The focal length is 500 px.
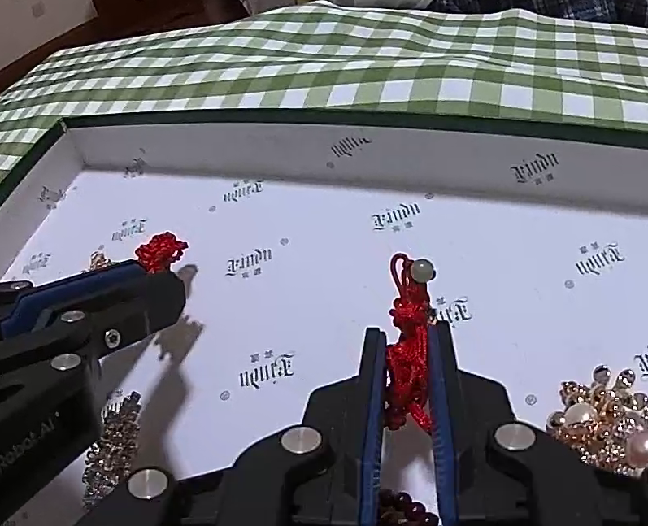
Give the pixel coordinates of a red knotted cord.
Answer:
(409, 362)

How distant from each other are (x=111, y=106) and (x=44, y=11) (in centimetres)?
233.1

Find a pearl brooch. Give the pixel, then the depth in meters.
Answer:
(616, 423), 0.109 meters

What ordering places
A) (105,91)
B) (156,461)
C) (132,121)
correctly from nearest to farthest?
(156,461) → (132,121) → (105,91)

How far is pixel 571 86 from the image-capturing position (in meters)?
0.20

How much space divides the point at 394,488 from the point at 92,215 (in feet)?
0.65

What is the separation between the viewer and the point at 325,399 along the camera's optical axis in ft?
0.31

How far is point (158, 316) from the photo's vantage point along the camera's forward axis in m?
0.15

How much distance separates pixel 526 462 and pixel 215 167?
19.7 centimetres

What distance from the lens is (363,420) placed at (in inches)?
3.37

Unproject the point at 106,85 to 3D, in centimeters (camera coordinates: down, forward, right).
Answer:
(-13.0, 34.1, -17.2)

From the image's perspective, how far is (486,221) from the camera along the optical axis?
0.579ft

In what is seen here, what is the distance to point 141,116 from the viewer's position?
0.753ft

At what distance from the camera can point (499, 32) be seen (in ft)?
1.01

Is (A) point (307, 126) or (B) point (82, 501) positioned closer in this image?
(B) point (82, 501)

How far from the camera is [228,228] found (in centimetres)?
20.7

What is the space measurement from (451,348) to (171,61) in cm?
32.5

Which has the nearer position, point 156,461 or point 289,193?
point 156,461

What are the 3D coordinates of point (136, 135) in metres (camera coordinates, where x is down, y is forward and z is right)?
(-0.062, 0.236, -0.097)
